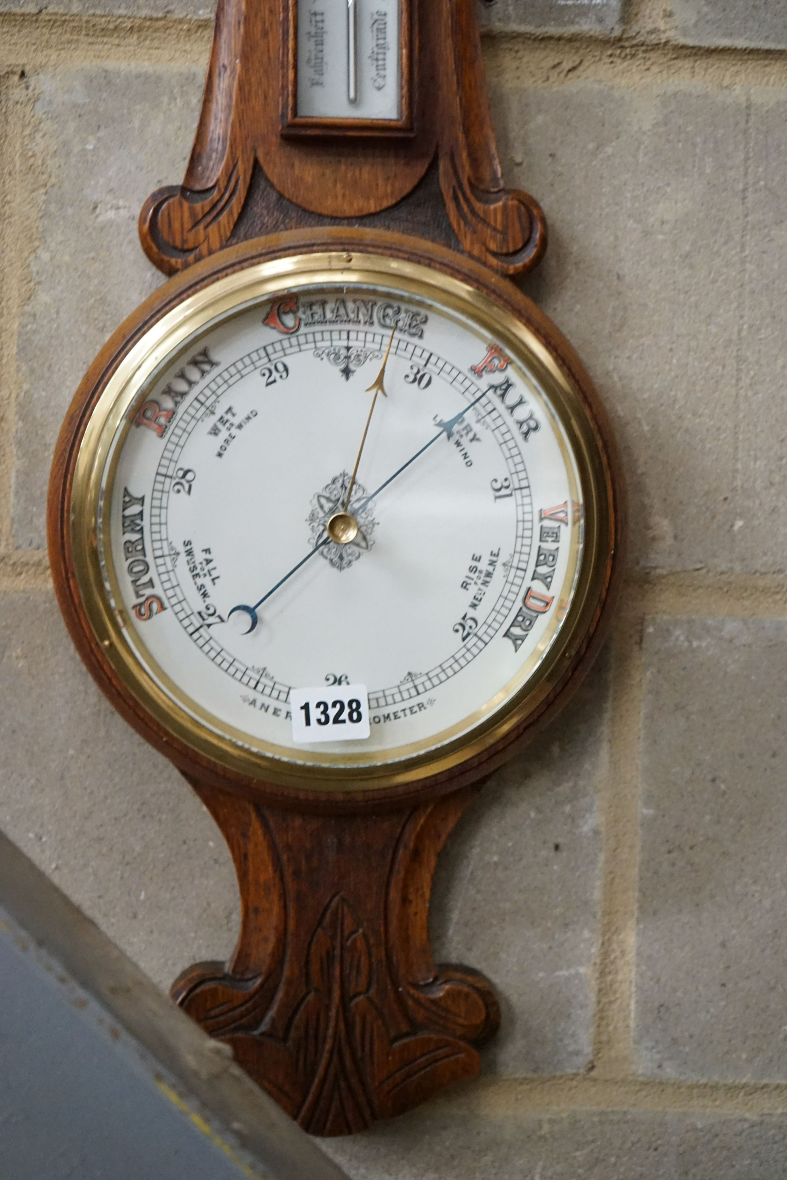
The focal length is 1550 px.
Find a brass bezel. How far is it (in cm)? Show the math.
Location: (234, 301)
Edges: (182, 301), (503, 740)
Size in pixels = sqrt((503 - 182)^2 + (740 - 301)^2) = 544 px
Real size ≈ 22.0 cm
Depth = focal length * real size / size in pixels = 1550 * 22.0 / 544 = 62.7 cm
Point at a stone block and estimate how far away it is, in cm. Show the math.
Location: (91, 243)
Edges: (17, 541), (133, 70)
Size in pixels = sqrt((133 - 17)^2 + (541 - 70)^2) = 485 px
Real size ≈ 20.6 cm
Depth = focal length * real size / size in pixels = 1550 * 20.6 / 485 = 65.8 cm
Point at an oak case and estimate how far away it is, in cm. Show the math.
Location: (460, 750)
Edges: (215, 263), (451, 787)
Size in pixels = sqrt((451 - 215)^2 + (787 - 263)^2) = 575 px
Real size ≈ 23.5 cm
Depth = focal length * real size / size in pixels = 1550 * 23.5 / 575 = 63.3 cm
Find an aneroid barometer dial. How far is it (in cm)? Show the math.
Location: (340, 522)
Edges: (80, 456), (600, 583)
Size in pixels = sqrt((600 - 80)^2 + (583 - 456)^2) = 535 px
Real size ≈ 21.8 cm
Depth = focal length * real size / size in pixels = 1550 * 21.8 / 535 = 63.2 cm
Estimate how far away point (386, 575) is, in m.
0.635
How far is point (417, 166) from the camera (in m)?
0.638
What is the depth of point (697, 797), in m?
0.669
